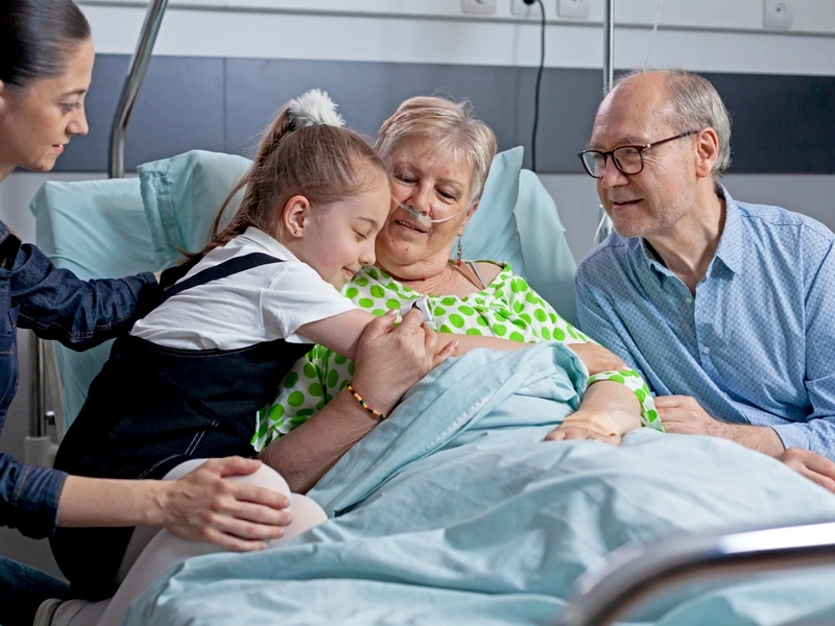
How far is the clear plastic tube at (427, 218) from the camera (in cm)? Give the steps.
Edge pixels: (392, 200), (470, 209)
Physical size: about 14.6 cm
Apparent size = sqrt((470 - 392)^2 + (209 - 200)^2) = 79 px
Focal length: about 990 px
Distance from the camera = focal length * physical size / apparent size = 990 * 14.6 / 79 = 183.0 cm
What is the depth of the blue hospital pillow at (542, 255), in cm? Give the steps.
Edge pixels: (537, 174), (561, 316)
Physical size: about 35.1 cm
Apparent size = sqrt((561 - 537)^2 + (316 - 174)^2) = 144 px
Distance from the camera = focal length * physical size / apparent size = 990 * 35.1 / 144 = 241.3 cm
